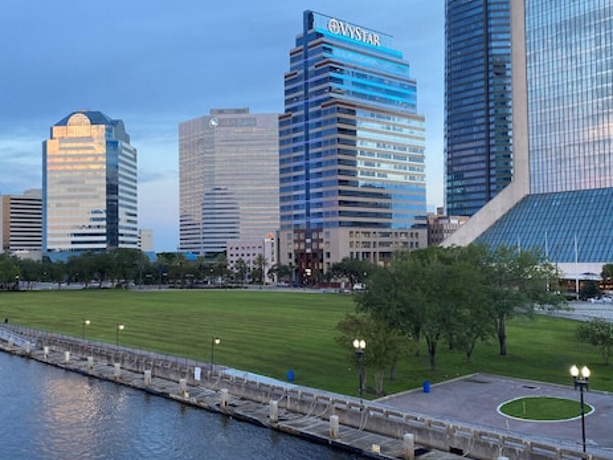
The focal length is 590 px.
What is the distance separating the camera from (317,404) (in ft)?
135

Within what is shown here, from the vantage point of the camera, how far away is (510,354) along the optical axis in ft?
204

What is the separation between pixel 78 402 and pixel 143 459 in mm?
15146

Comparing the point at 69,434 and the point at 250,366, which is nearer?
the point at 69,434

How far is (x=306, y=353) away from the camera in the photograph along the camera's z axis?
61.4m

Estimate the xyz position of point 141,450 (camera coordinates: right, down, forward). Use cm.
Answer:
(-1020, 1356, 3605)

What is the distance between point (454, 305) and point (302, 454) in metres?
23.9

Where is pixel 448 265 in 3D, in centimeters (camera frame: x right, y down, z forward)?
(1437, 367, 6158)

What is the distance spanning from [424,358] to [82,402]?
106ft

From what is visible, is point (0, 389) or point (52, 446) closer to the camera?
point (52, 446)

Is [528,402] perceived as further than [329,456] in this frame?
Yes

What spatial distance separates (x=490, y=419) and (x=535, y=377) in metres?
14.9

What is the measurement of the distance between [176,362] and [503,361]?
3132 cm

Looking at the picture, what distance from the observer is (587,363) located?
57042 millimetres

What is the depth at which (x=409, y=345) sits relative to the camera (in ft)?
154

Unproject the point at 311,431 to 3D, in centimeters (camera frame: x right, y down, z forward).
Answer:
(32, 1276, 3773)

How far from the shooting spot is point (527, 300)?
60436 millimetres

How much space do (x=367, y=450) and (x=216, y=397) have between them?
15624mm

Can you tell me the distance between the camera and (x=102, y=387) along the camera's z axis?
5202cm

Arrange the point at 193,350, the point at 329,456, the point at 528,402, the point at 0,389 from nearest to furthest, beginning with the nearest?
the point at 329,456
the point at 528,402
the point at 0,389
the point at 193,350

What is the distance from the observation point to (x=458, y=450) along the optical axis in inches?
1303

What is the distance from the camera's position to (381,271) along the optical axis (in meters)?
55.5

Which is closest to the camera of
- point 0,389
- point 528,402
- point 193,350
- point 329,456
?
point 329,456
